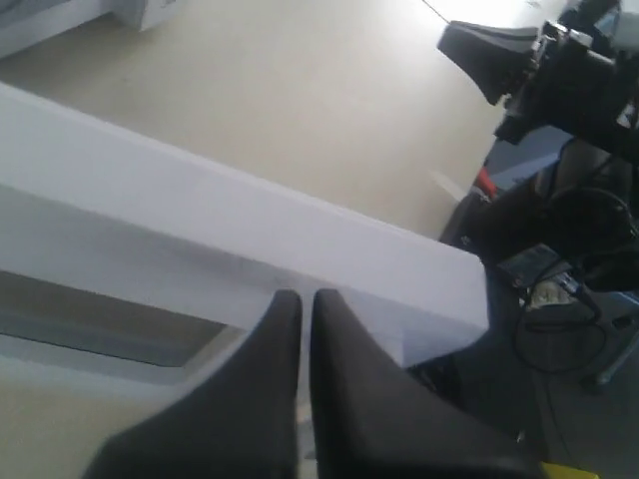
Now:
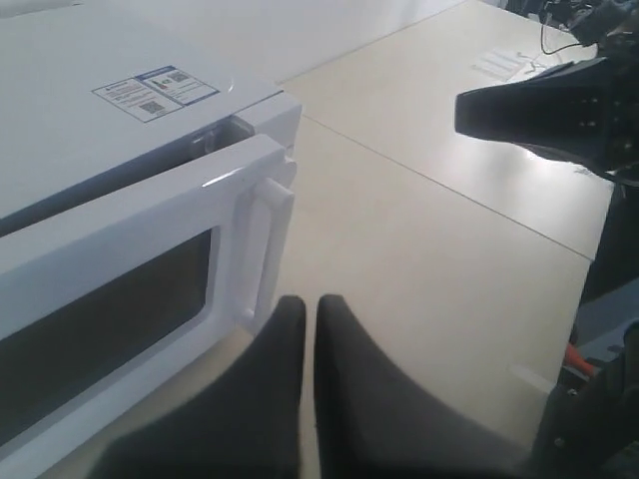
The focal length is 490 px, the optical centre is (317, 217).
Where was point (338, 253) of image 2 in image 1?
[266, 19]
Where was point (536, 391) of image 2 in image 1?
[448, 196]
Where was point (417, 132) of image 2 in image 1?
out of view
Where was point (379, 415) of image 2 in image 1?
on the gripper
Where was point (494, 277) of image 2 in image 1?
[429, 84]
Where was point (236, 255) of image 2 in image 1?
out of view
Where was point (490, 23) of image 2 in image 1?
out of view
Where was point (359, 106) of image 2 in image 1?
out of view
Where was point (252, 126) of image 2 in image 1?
out of view
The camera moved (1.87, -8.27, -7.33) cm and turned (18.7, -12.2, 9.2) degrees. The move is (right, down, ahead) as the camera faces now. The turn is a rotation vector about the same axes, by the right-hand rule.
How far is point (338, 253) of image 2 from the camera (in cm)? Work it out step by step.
Match in image 1: (266, 19)
Lens distortion: small
With the camera's turn undone = (266, 19) rotated by (-18.7, 12.2, -9.2) degrees = (355, 191)
Shift in y = 191 - 253 = -62 px
Pixels from centre = 191 - 217 = -26 px
Depth = (focal length * move down - pixels from centre * move ahead) / shift = (490 * (-8.27) - (-26) * (-7.33)) / (-62) = (-4052.3 - 190.58) / (-62) = -4242.88 / (-62) = 68.4 cm
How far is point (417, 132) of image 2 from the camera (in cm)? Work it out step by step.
Match in image 1: out of view, so can't triangulate
Depth ≈ 100.3 cm
